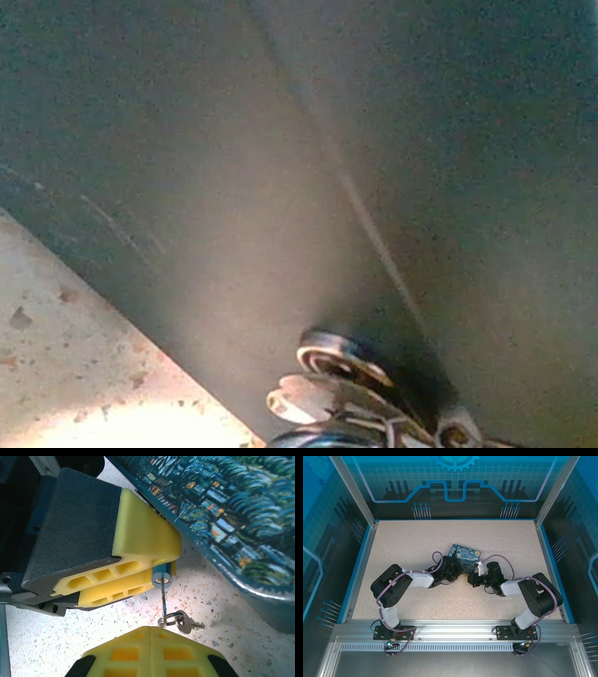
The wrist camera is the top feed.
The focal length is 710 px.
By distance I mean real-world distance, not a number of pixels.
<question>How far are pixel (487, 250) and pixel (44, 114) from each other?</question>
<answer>4.2 cm</answer>
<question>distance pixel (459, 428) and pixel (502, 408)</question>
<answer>1.0 cm</answer>
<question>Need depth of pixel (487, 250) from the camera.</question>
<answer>5.1 cm</answer>
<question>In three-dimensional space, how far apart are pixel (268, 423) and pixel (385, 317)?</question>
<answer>5.7 cm</answer>
